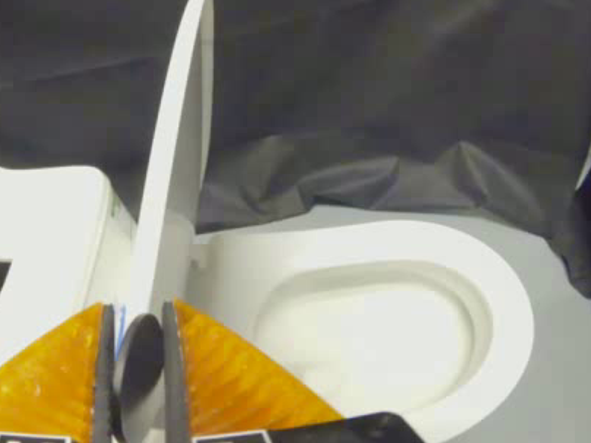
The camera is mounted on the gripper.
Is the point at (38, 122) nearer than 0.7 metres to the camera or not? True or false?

False.

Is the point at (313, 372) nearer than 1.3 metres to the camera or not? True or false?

True.

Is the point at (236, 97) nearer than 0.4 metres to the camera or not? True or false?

False.

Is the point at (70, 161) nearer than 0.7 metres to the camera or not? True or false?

False.

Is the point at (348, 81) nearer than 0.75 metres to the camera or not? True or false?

False.

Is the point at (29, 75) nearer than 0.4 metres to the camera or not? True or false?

False.

